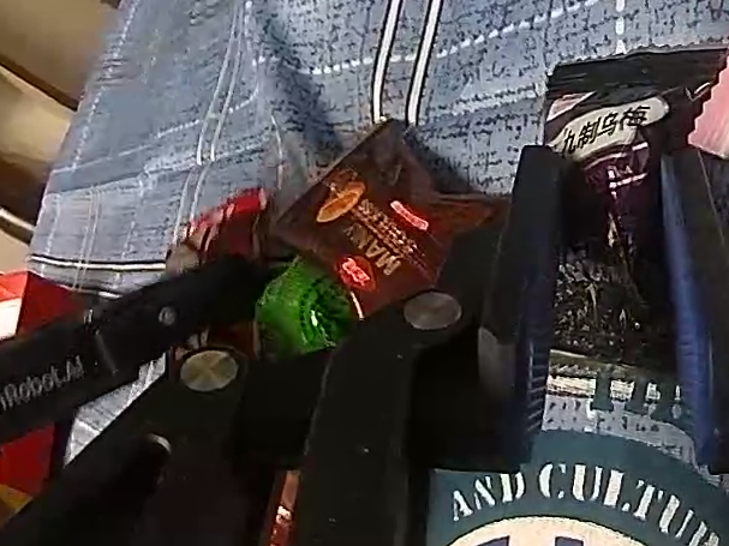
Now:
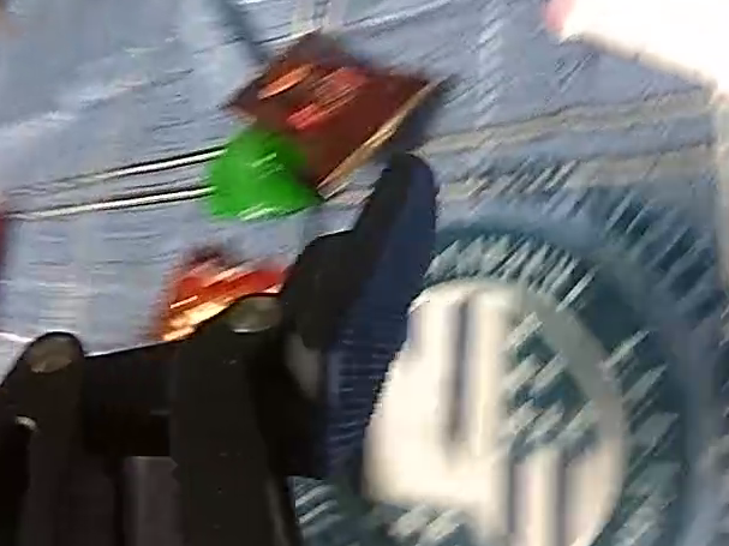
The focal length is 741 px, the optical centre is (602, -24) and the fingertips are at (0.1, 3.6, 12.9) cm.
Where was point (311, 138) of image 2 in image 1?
[362, 295]
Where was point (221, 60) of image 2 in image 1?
[287, 147]
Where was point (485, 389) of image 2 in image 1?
out of view
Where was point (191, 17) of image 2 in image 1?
[256, 90]
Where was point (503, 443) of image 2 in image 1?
out of view
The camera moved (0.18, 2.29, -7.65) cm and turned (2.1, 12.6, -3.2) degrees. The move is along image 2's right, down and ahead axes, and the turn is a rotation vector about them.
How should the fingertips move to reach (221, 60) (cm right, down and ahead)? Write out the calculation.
Same point in image 1: (287, 147)
Lens distortion: too large to triangulate
Estimated depth ≈ 26.5 cm
Right of the camera ≈ -15.1 cm
Down from the camera ≈ 3.4 cm
Offset = (right, down, depth) - fingertips = (-15.1, 3.4, 26.5) - (0.1, 3.6, 12.9) = (-15.2, -0.2, 13.6) cm
Between the fingers? no
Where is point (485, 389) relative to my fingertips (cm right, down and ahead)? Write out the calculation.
Same point in image 1: out of view, so can't triangulate
Estimated depth ≈ 15.7 cm
Right of the camera ≈ -2.8 cm
Down from the camera ≈ 10.0 cm
Offset = (right, down, depth) - fingertips = (-2.8, 10.0, 15.7) - (0.1, 3.6, 12.9) = (-2.9, 6.4, 2.8) cm
Between the fingers? no
